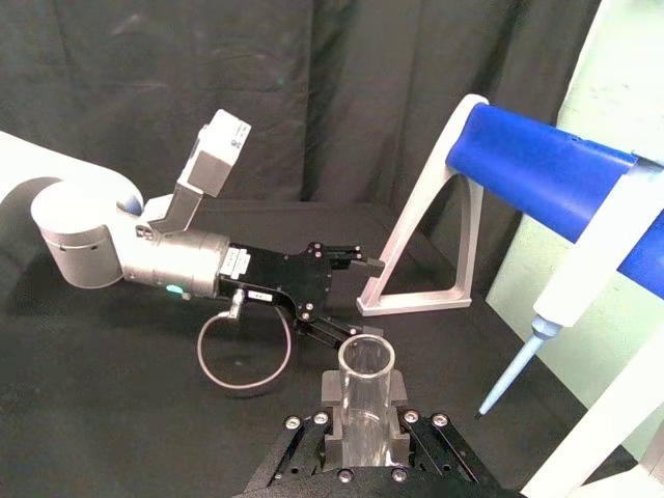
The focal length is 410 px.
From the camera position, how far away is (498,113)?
39.1 cm

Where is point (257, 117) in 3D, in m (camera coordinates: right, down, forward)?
(-0.130, -0.235, 0.725)

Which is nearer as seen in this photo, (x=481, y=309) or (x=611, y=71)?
(x=481, y=309)

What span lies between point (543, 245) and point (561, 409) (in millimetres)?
512

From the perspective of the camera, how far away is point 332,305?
54.1 centimetres

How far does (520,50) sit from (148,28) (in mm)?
633

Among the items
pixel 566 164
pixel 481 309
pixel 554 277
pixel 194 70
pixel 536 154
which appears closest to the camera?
pixel 554 277

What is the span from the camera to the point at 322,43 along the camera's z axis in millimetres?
691

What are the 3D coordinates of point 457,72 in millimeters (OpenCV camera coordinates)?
(232, -328, 748)

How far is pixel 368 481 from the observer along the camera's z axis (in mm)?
95

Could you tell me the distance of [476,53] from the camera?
73.4 centimetres

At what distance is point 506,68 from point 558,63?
9.2 centimetres

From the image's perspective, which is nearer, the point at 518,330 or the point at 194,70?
the point at 194,70

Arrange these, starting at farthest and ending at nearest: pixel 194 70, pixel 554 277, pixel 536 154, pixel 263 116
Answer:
1. pixel 263 116
2. pixel 194 70
3. pixel 536 154
4. pixel 554 277

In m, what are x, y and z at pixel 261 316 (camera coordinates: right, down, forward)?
(-0.083, 0.081, 0.493)

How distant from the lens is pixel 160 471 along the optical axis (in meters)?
0.317

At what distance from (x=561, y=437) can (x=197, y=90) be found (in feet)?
2.311

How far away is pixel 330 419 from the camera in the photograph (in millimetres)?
136

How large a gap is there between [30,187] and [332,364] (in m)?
0.328

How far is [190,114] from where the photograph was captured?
2.316ft

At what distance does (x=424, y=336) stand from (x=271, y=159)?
44.7cm

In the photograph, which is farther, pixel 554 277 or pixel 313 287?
pixel 313 287

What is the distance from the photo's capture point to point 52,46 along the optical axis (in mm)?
623
